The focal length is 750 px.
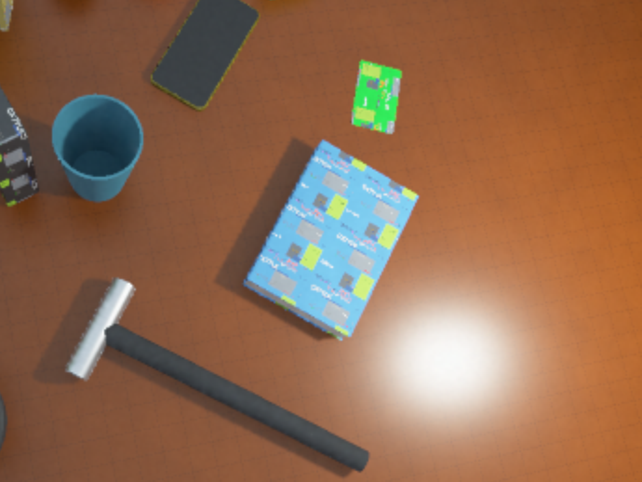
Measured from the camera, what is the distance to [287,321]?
2.751 ft

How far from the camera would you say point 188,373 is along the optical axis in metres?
0.765

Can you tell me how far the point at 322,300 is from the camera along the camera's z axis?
0.826m

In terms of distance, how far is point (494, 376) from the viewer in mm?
896

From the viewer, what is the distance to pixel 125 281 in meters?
0.769

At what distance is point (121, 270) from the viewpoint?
79.7 cm

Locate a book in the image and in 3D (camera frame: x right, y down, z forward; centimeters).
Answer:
(332, 241), at (1.1, 0.1, 84.7)

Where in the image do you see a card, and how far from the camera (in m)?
(376, 97), 0.944 m

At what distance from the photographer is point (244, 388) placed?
31.66 inches

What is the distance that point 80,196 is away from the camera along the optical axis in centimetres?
80.4

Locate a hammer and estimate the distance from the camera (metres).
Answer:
(198, 378), 0.767 metres
